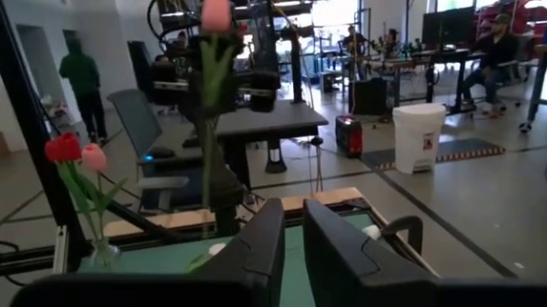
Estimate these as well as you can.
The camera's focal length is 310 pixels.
For this image, is the point at x=452, y=239 less than 2.9 meters away from the camera? Answer in JSON.
Answer: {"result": true}
For this image, is the point at x=470, y=201 less than 1.2 meters away from the camera? Answer in JSON.
Answer: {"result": false}
For this image, is the point at x=38, y=33 less than 3 meters away from the camera? Answer in JSON.
Answer: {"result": false}
For this image, is the point at x=67, y=18 less than 2.8 meters away from the camera? Answer in JSON.
Answer: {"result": false}
For this image, is the point at x=523, y=192 less than 5 meters away from the camera? Answer in JSON.
Answer: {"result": true}
For this image, is the point at x=535, y=106 less than 2 meters away from the camera? Answer in JSON.
Answer: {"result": false}
Measure the point at x=470, y=201 to the point at x=535, y=106, straight line. [m] Answer in JSON.
Answer: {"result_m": 2.14}
At what distance from the camera does the point at x=534, y=182 appear in m? Answer in JSON.
Answer: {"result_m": 2.69}
